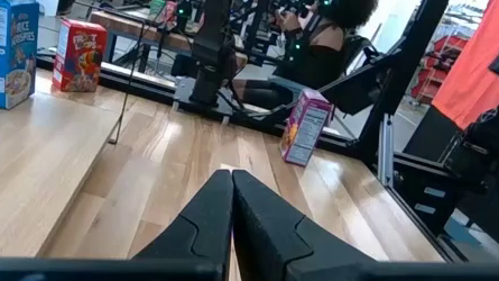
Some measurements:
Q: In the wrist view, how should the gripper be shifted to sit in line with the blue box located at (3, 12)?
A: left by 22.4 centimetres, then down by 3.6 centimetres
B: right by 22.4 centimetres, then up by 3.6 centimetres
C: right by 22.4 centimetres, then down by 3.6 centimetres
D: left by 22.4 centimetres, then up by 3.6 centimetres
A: D
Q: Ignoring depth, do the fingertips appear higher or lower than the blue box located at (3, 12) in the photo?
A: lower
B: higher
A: A
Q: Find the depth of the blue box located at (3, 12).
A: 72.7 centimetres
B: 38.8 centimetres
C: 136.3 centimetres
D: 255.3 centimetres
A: B
